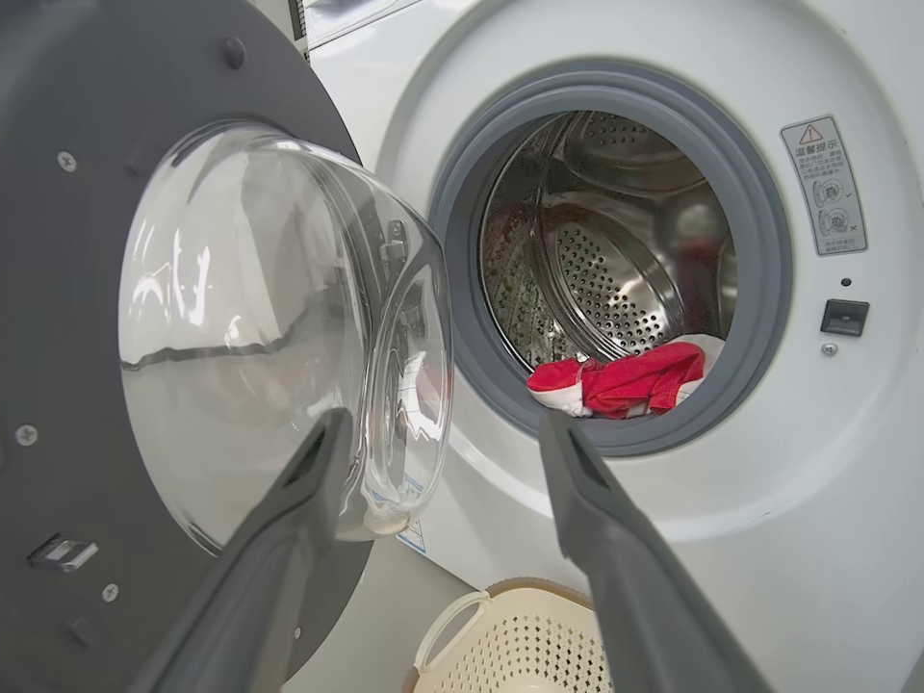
Let me know the length of the warning sticker at (813, 141).
Looks like 7.9 cm.
